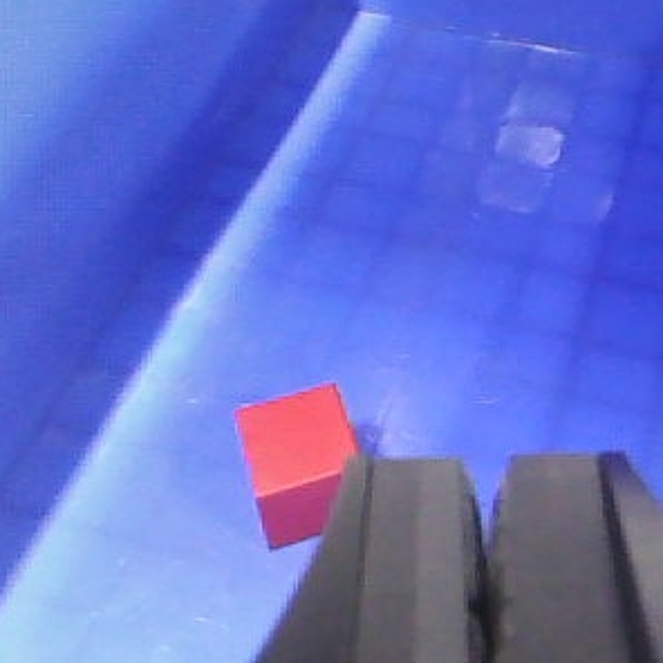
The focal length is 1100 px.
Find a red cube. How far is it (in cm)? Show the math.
Pixel: (299, 440)
Edge pixels: (253, 478), (357, 451)
Size in pixels = sqrt((357 - 253)^2 + (478 - 451)^2) = 107 px
True size ≈ 3.3 cm
Depth = focal length * true size / size in pixels = 1100 * 3.3 / 107 = 33.9 cm
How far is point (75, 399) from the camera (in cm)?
41.6
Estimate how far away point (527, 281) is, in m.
0.466
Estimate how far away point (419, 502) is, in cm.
10.2
